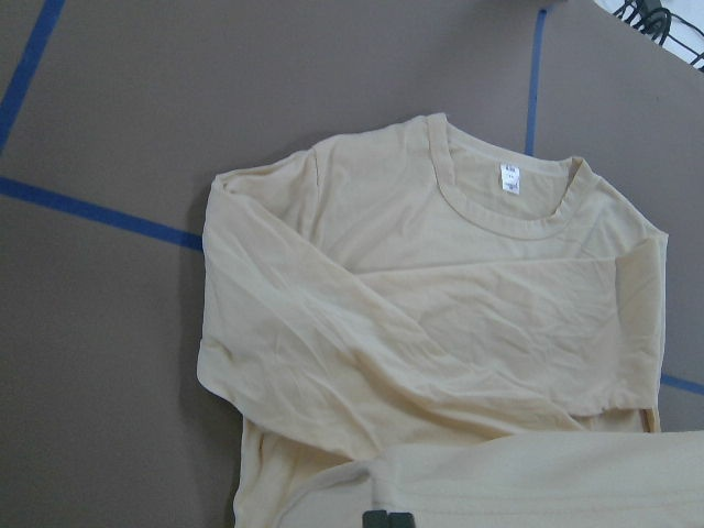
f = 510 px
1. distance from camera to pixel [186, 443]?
12.3 in
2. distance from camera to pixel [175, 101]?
13.8 in
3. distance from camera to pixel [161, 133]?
13.5 in
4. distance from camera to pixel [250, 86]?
14.9 in
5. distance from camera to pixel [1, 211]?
11.5 in
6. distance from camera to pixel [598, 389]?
17.9 in
